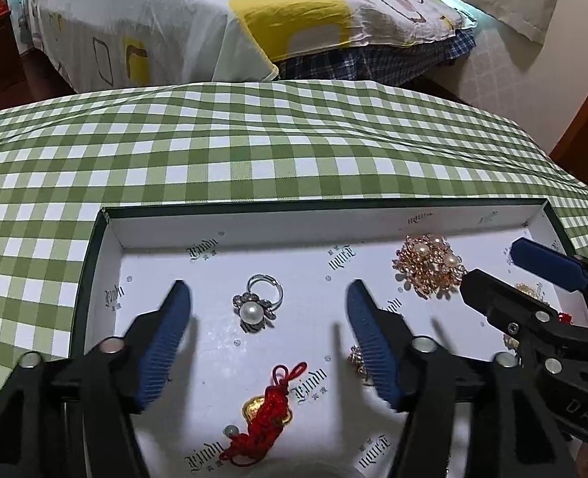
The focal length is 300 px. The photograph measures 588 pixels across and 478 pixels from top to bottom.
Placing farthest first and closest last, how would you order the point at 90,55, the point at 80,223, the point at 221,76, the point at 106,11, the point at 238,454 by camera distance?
the point at 90,55
the point at 106,11
the point at 221,76
the point at 80,223
the point at 238,454

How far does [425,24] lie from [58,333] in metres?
1.009

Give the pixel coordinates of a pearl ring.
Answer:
(257, 308)

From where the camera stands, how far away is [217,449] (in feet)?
0.346

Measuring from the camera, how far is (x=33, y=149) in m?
0.170

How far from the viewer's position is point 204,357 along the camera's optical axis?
0.419ft

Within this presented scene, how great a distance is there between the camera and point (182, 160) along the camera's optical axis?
189mm

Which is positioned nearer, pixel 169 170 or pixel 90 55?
pixel 169 170

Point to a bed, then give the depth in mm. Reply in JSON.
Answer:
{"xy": [245, 4], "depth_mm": 250}

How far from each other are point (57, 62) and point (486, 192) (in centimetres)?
133.7

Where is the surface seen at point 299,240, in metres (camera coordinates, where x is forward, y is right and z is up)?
(0.166, 0.003, -0.001)

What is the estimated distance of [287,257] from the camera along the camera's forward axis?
16.4cm

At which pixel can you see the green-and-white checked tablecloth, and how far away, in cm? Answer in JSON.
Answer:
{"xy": [172, 150], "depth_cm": 19.2}

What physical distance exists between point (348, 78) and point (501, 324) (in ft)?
1.440

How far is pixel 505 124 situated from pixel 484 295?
0.429 metres

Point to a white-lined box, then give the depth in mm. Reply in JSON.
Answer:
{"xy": [269, 233], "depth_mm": 157}

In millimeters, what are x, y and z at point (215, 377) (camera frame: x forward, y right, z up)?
(124, -34, -64)

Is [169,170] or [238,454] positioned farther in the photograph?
[169,170]

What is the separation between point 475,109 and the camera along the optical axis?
14.64 inches

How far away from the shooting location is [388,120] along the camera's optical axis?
0.301 metres

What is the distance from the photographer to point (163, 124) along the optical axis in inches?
8.43
